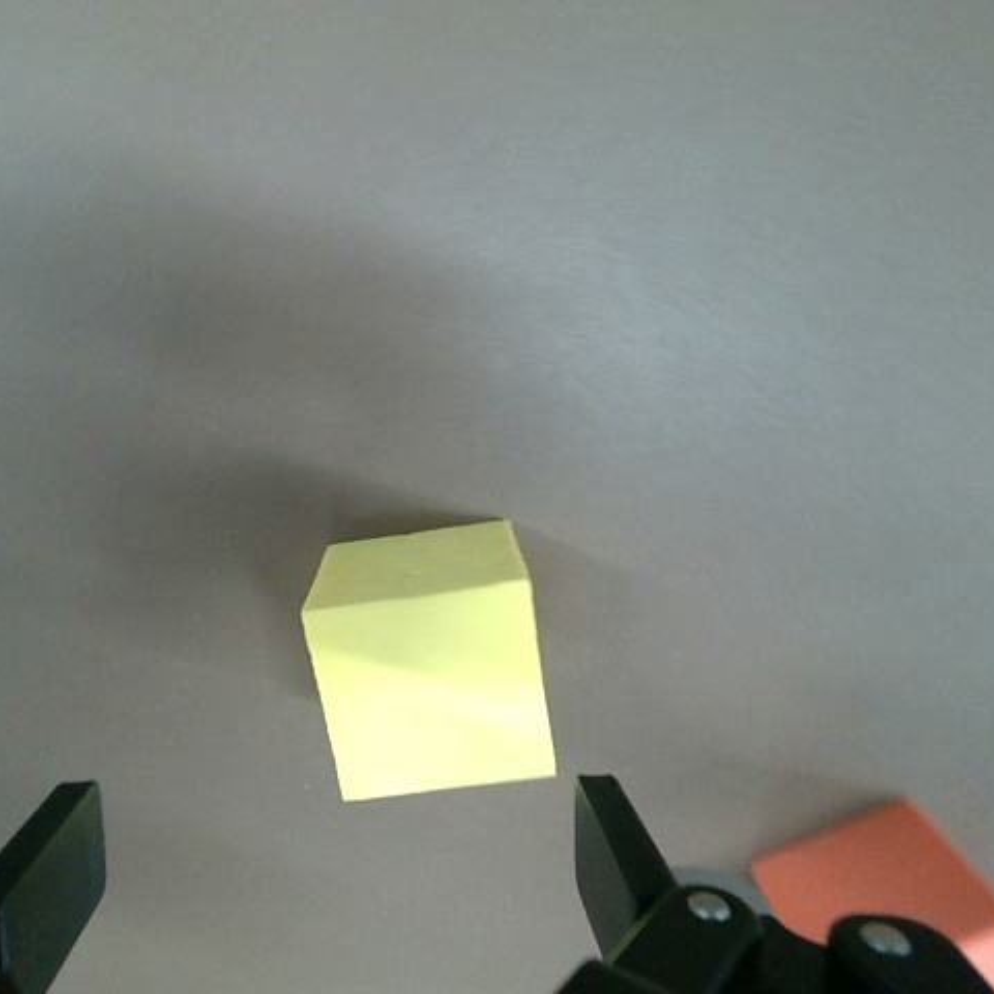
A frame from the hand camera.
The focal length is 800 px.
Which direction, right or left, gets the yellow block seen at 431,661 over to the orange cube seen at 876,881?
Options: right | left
right
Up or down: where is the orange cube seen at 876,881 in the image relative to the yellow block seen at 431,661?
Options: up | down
down
